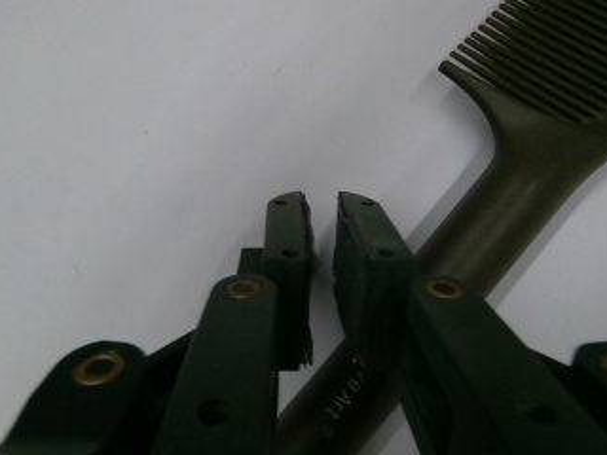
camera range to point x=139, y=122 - 5.4 in
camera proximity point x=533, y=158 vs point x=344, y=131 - Point x=533, y=158
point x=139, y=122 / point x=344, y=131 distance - 2.7 in
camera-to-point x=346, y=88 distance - 4.8 in
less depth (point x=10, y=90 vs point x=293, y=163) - Point x=293, y=163
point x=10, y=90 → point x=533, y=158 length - 7.0 in
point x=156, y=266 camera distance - 4.8 in
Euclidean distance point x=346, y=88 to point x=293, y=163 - 1.1 in
